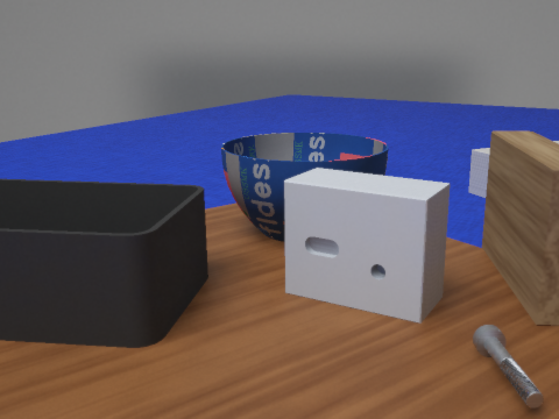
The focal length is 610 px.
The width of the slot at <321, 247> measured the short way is 8 millimeters.
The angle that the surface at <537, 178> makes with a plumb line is 0 degrees.
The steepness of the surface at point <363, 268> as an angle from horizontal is 90 degrees.
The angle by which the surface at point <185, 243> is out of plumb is 0 degrees.
